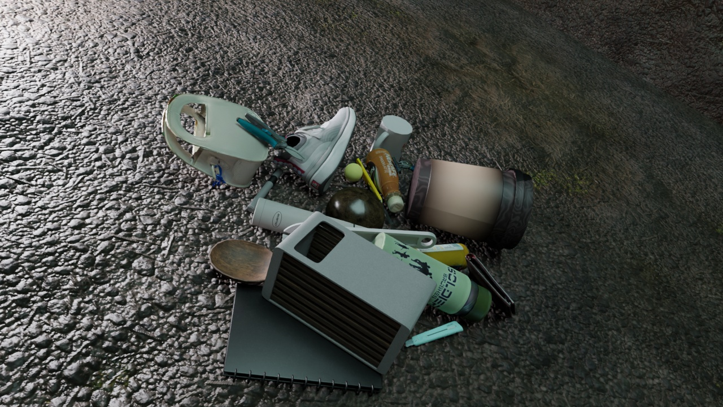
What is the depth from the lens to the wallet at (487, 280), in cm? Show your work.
Edges: (465, 256), (513, 314)
Physical size across the view: about 13.9 cm
Size in the image = sqrt((513 - 465)^2 + (314 - 256)^2) = 75 px
Focal length: about 520 px
Distance = focal length * physical size / size in the image = 520 * 13.9 / 75 = 96.4 cm
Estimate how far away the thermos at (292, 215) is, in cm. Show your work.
Edges: (258, 199), (354, 225)
Physical size across the view: about 18.3 cm
Size in the image = sqrt((354 - 258)^2 + (225 - 199)^2) = 99 px
Distance = focal length * physical size / size in the image = 520 * 18.3 / 99 = 96.1 cm
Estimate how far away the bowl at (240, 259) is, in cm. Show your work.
Edges: (209, 251), (268, 267)
Physical size across the view: about 10.1 cm
Size in the image = sqrt((268 - 209)^2 + (267 - 251)^2) = 61 px
Distance = focal length * physical size / size in the image = 520 * 10.1 / 61 = 86.1 cm
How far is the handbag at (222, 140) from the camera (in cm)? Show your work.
Edges: (165, 108), (266, 159)
Physical size across the view: about 21.9 cm
Size in the image = sqrt((266 - 165)^2 + (159 - 108)^2) = 113 px
Distance = focal length * physical size / size in the image = 520 * 21.9 / 113 = 100.8 cm
